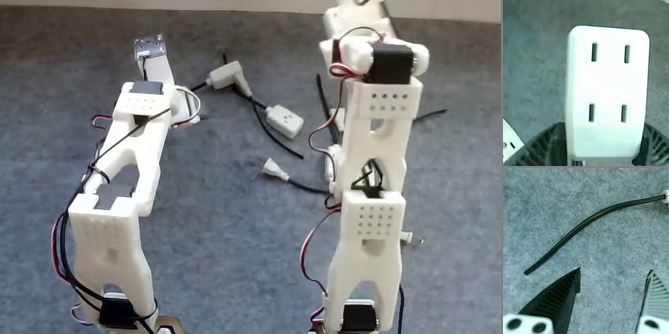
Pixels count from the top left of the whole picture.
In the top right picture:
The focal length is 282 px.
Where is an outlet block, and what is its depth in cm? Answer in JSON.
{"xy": [607, 87], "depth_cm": 11.1}
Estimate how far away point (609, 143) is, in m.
0.113
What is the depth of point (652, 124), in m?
0.310
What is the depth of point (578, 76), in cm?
10.9
